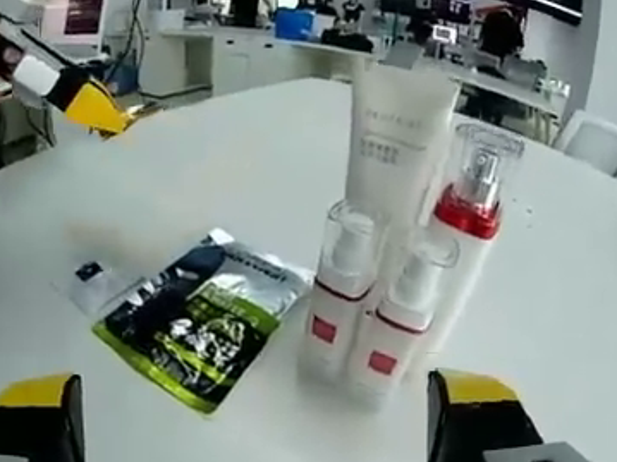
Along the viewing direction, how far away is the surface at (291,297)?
Around 11.5 inches
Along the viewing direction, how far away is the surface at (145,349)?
Around 8.9 inches
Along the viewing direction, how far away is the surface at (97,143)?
Around 21.1 inches
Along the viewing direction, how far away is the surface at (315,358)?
Around 8.5 inches
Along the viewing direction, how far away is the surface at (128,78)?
Around 129.4 inches
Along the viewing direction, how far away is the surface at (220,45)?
Around 106.4 inches
